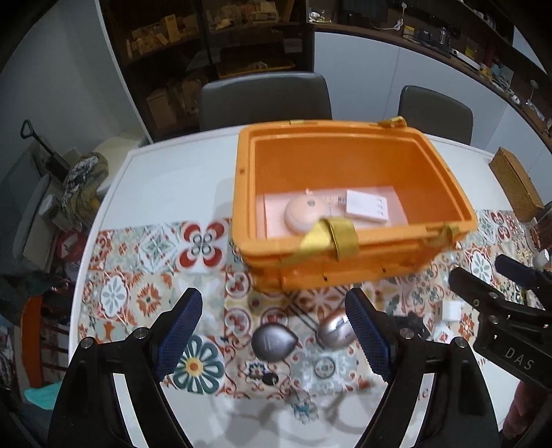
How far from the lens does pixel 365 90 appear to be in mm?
732

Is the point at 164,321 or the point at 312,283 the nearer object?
the point at 164,321

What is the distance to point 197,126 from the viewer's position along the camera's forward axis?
39.45 inches

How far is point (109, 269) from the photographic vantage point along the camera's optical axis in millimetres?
331

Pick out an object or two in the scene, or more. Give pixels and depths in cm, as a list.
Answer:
- desk (173, 179): 43.2 cm
- white flat box (367, 207): 32.5 cm
- patterned cloth (117, 296): 30.2 cm
- orange crate (348, 207): 32.7 cm
- round pink gadget (305, 215): 30.8 cm
- small white cube (449, 308): 23.5 cm

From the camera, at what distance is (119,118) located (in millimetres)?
1030

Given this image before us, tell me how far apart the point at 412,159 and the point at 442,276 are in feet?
0.69

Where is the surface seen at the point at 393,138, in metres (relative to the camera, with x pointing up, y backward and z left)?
(0.150, -0.267, -0.186)

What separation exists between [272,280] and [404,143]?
30.0 centimetres

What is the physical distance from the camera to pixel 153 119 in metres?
0.90

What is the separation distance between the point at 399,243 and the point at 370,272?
0.346 ft

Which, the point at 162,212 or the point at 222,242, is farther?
the point at 162,212

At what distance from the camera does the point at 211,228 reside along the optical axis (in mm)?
361

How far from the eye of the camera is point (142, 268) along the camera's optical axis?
1.078 feet

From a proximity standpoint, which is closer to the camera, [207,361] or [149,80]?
[207,361]

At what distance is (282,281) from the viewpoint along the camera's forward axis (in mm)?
285

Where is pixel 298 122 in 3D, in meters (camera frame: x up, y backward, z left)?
(0.156, -0.265, -0.035)
